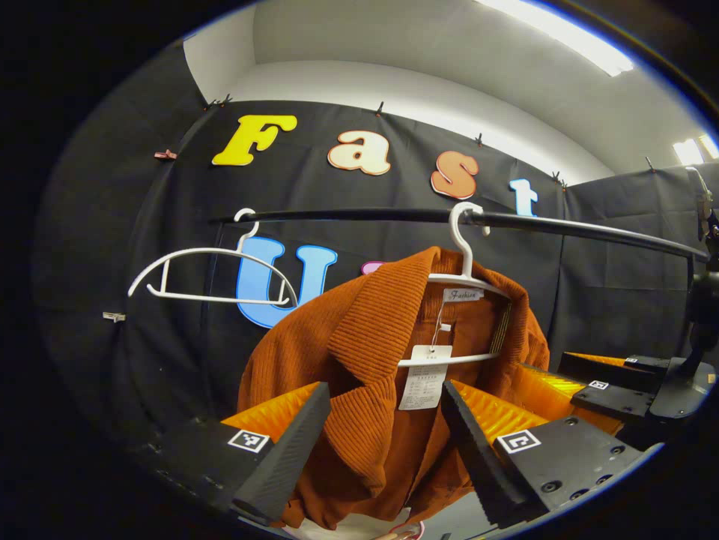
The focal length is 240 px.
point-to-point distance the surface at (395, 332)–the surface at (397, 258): 60 cm
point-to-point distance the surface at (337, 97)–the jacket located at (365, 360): 168 cm
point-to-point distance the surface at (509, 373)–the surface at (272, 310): 64 cm
